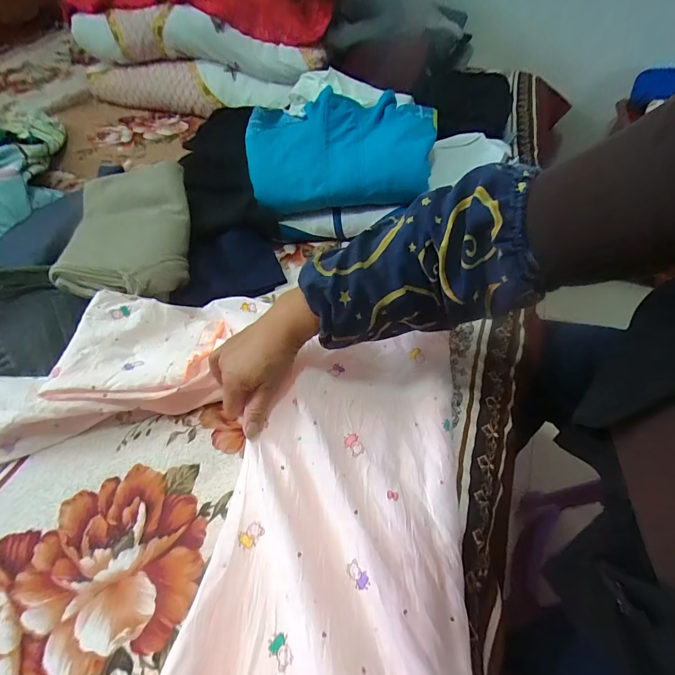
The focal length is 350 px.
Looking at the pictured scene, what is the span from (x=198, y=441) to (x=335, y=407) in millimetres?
174

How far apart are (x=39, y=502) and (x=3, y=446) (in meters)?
0.09

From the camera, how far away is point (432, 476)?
36.0 cm

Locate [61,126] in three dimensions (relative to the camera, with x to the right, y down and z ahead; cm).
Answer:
(-66.9, -51.0, 85.4)

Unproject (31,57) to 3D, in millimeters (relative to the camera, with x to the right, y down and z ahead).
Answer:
(-995, -912, 1147)

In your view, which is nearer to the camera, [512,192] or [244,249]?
[512,192]

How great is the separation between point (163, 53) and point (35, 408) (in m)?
0.91

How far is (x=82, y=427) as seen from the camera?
0.43 meters

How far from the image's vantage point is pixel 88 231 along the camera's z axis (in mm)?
506

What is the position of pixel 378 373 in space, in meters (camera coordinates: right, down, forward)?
(0.050, 0.044, 0.430)

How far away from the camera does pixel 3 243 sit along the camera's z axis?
66.1 cm

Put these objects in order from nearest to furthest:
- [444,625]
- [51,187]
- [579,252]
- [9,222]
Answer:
[579,252] → [444,625] → [9,222] → [51,187]

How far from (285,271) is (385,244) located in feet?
1.02

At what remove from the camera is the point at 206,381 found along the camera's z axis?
41.9cm

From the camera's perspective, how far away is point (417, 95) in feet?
2.58

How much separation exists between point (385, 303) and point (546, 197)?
142mm

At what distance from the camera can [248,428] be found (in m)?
0.35

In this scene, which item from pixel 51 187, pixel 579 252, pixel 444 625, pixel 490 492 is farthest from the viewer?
pixel 51 187

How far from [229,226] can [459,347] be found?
409 mm

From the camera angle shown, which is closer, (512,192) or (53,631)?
(512,192)

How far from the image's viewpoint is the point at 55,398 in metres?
0.39

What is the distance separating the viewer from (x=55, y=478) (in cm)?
39.4

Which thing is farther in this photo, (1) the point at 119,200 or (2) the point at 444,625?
(1) the point at 119,200
